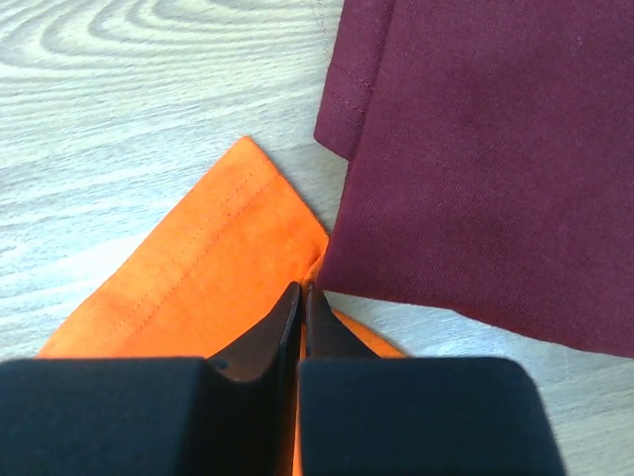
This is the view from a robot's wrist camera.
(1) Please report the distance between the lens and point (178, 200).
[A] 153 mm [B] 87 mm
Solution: A
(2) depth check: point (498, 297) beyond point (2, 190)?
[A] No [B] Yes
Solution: A
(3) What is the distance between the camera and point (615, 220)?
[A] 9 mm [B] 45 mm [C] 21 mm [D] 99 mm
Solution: D
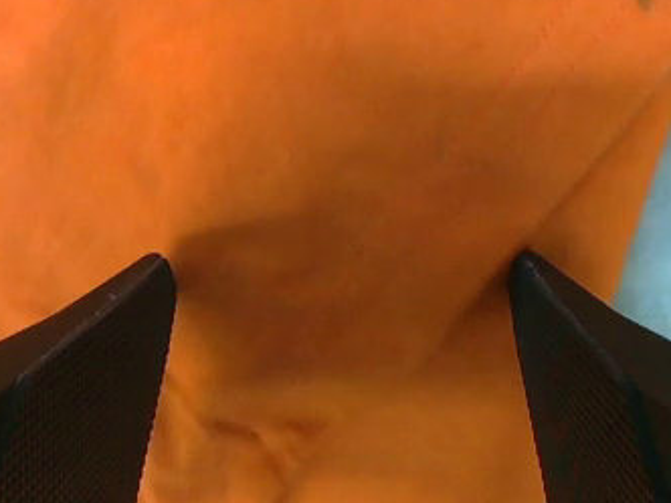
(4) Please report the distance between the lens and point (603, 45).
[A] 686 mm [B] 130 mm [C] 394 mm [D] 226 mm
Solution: B
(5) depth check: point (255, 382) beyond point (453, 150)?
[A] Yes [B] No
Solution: A
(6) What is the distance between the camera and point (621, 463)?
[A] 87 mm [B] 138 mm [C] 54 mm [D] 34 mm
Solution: A
